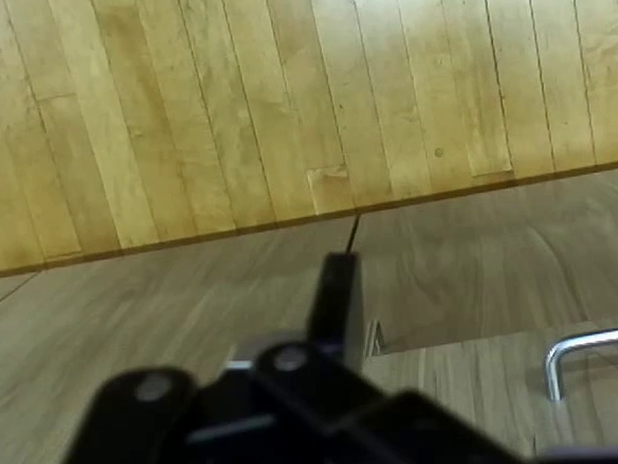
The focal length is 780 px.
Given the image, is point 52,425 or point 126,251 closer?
point 52,425

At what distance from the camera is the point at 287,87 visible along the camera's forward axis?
41.41 inches

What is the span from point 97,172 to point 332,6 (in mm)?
395

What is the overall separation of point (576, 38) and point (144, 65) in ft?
1.884

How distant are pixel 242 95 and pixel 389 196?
24.2 cm

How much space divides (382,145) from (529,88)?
0.214m

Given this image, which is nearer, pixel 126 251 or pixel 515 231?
pixel 515 231

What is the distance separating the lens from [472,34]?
3.265 feet

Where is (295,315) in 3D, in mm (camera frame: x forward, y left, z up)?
(742, 10, -78)

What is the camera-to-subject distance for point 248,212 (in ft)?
3.640

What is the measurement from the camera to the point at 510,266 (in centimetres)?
74.3

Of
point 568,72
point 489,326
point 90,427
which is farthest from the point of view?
point 568,72

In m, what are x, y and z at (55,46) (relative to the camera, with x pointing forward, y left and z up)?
(1.080, 0.330, 0.247)

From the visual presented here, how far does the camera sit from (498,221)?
2.893ft

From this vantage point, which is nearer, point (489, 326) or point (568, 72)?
point (489, 326)

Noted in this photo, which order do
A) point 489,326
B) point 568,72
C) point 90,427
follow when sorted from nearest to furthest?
point 90,427
point 489,326
point 568,72

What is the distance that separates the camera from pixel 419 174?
1.062m

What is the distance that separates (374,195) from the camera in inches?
42.53

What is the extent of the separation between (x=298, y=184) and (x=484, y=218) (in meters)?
0.294

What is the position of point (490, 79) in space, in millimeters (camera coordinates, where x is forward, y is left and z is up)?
(1009, -243, 203)

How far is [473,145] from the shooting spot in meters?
1.040

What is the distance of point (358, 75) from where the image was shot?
1.034 metres

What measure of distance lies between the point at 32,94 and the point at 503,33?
635mm
